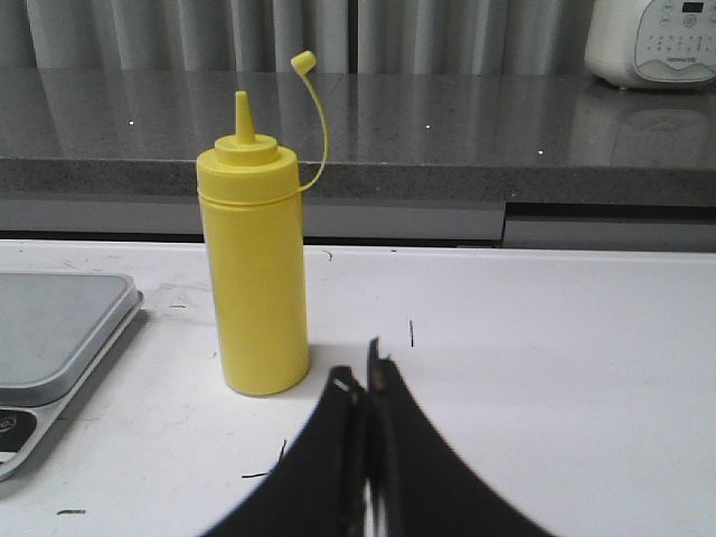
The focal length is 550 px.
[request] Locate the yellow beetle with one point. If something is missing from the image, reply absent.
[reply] absent
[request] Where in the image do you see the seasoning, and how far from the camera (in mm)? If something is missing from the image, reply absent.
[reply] (254, 270), 344 mm
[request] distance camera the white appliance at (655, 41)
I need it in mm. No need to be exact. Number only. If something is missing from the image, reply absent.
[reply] 859
